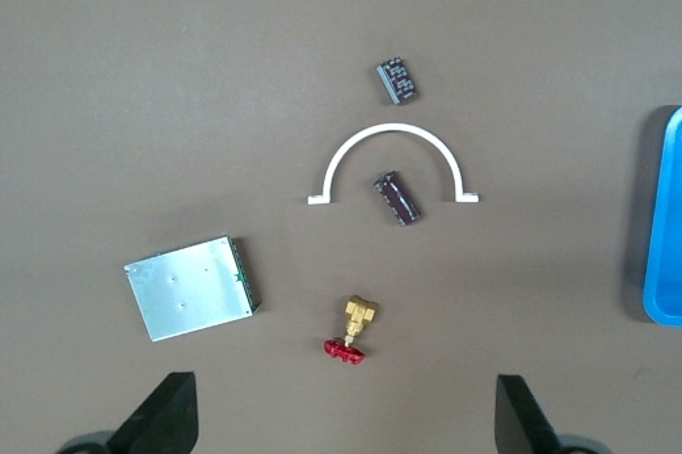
1. The white curved bracket at (462, 197) sideways from the fingers: how far (cm)? Leave out the unit. Use signs: + is right.
10.7
2. How far is the dark brown cylindrical electrolytic capacitor at (390, 185) from me, looking through this camera (cm)? Leave out the unit.
58.9
3. left or right for the dark brown cylindrical electrolytic capacitor at (390, 185)
right
